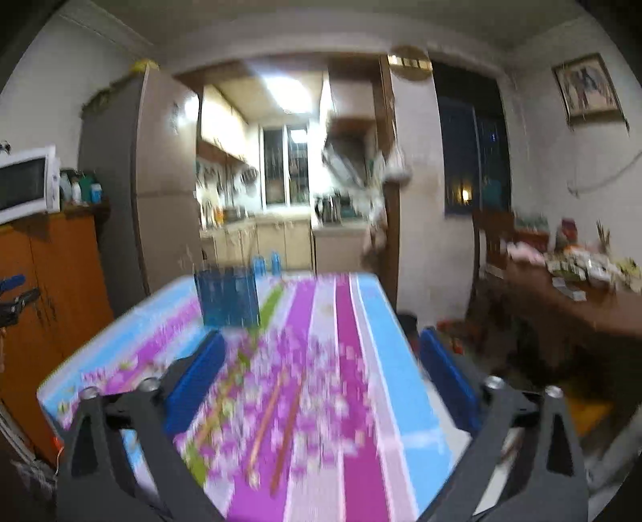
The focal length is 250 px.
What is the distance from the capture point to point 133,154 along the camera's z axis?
0.789 meters

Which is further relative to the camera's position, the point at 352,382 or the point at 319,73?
the point at 319,73

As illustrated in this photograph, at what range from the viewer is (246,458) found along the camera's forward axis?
0.226 m

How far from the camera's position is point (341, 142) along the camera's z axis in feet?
7.497

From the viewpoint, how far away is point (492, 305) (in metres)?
1.385

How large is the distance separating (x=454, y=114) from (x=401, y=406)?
2.040m

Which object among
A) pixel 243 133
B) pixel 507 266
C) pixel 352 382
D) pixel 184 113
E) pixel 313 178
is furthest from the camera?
pixel 313 178

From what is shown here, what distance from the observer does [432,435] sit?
0.807 feet

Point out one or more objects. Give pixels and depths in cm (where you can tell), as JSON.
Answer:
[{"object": "striped floral tablecloth", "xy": [361, 321], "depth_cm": 57.0}, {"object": "blue mesh utensil holder", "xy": [226, 297]}]

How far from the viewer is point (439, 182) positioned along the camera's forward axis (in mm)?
1536

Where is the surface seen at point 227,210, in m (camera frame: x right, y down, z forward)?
(-1.308, -0.761, 3.168)

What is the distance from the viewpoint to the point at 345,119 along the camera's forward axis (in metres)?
1.728

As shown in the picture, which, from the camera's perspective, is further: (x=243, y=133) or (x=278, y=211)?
(x=278, y=211)

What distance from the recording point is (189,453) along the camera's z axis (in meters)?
0.215

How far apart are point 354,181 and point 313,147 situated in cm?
141.4

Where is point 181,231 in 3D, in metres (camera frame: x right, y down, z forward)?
(-0.807, -0.199, 1.241)

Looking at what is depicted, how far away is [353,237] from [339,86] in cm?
124.4

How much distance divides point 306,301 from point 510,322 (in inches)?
71.78
